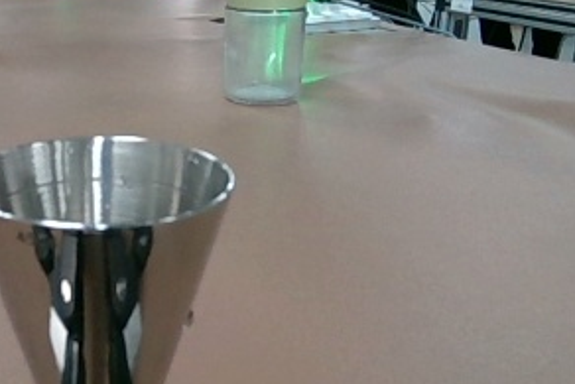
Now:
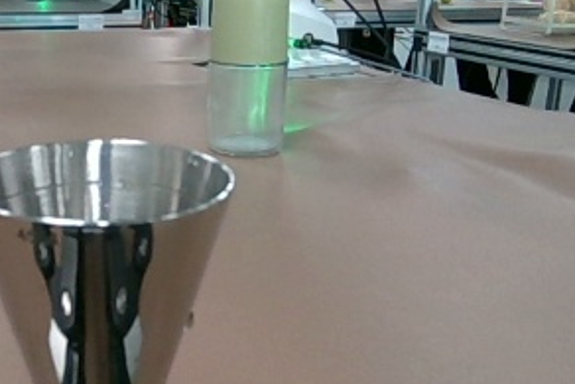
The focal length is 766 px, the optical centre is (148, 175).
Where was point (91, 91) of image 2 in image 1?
[107, 45]
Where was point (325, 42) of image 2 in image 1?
out of view
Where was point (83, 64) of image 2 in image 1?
[99, 20]
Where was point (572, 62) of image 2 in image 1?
out of view
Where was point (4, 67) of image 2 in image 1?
[20, 24]
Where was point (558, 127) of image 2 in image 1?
out of view
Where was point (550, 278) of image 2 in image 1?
out of view
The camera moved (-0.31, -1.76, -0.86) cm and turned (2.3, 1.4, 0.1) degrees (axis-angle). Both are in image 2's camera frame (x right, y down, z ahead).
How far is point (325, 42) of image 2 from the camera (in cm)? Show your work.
Match in image 1: out of view, so can't triangulate
Estimated depth: about 117.4 cm
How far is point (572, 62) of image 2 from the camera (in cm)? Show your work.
Match in image 1: out of view, so can't triangulate
Estimated depth: about 162.7 cm
